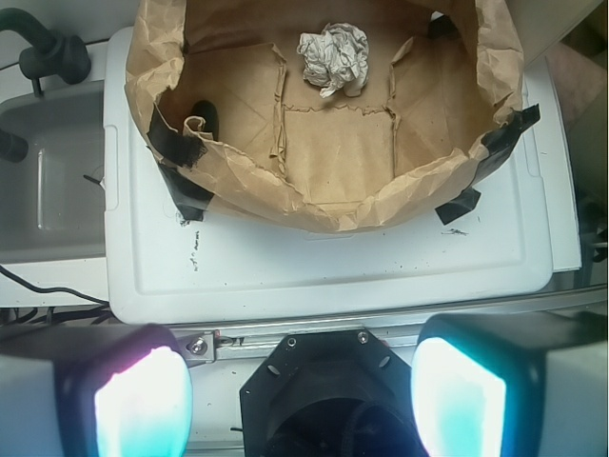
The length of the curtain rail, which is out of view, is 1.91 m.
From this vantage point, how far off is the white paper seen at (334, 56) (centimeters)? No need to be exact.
26 cm

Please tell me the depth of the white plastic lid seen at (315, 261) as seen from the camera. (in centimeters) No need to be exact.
29 cm

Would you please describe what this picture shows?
An open brown paper bag, held with black tape on a white plastic surface, has a crumpled ball inside it, with a grey basin to the left and two brightly lit gripper fingers at the bottom.

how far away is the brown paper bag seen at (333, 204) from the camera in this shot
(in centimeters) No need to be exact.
28 cm

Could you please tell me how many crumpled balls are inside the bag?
Just one.

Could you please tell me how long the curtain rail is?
The curtain rail is 1.91 m long.

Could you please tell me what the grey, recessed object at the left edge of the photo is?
It appears to be a grey sink basin with a dark tap above it.

